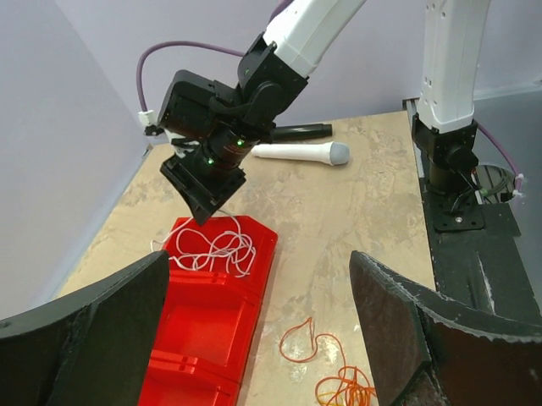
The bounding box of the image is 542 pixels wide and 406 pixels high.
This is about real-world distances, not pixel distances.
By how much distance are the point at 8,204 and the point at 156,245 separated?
11.19 inches

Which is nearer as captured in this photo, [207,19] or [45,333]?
[45,333]

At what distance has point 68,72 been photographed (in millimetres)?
767

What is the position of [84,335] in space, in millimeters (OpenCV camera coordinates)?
(-48, 32, 81)

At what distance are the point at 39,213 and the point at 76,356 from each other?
748 millimetres

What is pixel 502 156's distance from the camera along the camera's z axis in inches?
22.86

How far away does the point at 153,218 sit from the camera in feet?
2.440

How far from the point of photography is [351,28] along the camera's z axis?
68.1 centimetres

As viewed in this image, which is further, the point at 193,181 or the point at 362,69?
the point at 362,69

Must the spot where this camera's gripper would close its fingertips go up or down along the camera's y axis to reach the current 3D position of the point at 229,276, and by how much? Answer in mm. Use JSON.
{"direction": "down", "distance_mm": 79}

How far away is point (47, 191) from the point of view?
2.290ft

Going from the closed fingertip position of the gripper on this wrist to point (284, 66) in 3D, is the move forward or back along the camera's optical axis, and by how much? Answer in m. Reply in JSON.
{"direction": "forward", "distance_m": 0.202}

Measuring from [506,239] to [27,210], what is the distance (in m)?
0.856

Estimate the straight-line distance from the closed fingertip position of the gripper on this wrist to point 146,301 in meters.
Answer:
0.049

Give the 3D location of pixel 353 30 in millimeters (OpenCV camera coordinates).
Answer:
(161, -366, 685)

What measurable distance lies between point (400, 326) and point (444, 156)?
0.456m

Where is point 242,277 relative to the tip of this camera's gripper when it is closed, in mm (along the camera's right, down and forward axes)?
(-49, 99, 415)

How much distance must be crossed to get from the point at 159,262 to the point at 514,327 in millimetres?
118

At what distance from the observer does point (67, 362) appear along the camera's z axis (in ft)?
0.245

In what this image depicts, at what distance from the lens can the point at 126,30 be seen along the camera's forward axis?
2.538 feet

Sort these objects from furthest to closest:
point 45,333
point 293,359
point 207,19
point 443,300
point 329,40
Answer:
1. point 207,19
2. point 293,359
3. point 329,40
4. point 443,300
5. point 45,333

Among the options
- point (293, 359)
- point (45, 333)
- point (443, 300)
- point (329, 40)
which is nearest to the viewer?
point (45, 333)

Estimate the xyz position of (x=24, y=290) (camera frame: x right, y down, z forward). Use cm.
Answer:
(-49.4, 16.6, 63.8)

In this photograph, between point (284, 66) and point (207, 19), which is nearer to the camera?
point (284, 66)

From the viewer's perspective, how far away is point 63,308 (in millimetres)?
83

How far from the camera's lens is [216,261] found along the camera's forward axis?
0.592 metres

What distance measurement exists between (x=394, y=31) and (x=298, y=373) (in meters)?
0.661
